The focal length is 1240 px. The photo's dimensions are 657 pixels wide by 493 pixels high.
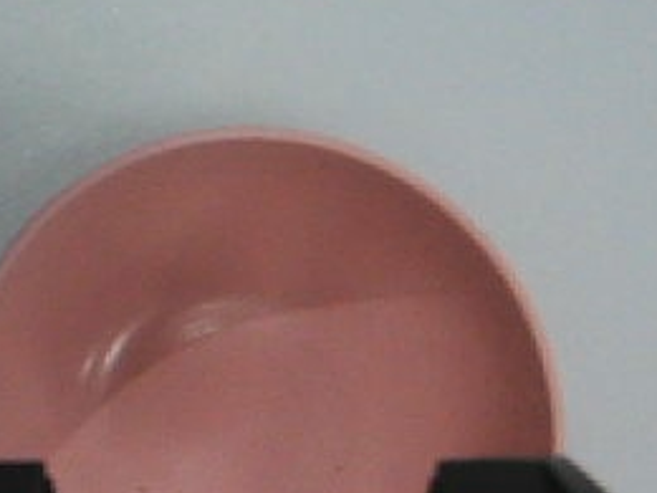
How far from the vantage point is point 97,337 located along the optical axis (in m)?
0.318

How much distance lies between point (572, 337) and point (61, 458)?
14.2cm

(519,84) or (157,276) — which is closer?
(157,276)

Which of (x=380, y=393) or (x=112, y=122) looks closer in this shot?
(x=380, y=393)

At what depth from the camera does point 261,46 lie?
356mm

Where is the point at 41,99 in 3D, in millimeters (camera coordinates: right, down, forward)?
(-80, -41, 343)

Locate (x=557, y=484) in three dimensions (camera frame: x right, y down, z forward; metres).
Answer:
(0.019, 0.020, 0.107)

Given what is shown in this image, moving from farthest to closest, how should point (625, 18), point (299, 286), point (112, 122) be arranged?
point (625, 18) > point (112, 122) > point (299, 286)

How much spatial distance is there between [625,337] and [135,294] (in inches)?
5.35

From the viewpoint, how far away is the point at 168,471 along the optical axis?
1.028 ft

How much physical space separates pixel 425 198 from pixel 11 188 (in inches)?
4.79

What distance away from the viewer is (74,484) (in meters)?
0.310

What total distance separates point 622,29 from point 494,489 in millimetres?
287

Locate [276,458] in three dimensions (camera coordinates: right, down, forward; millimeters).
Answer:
(-13, 54, 315)

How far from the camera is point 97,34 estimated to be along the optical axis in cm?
35.0

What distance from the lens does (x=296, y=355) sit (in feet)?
1.032

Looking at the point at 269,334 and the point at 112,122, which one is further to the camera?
the point at 112,122

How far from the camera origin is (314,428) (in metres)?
0.314

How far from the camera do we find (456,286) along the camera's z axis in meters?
0.295

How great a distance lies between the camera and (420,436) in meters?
0.307

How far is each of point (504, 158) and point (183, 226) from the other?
10.6 centimetres

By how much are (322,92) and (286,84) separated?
0.034 feet

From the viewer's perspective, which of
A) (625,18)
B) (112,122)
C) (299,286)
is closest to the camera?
(299,286)
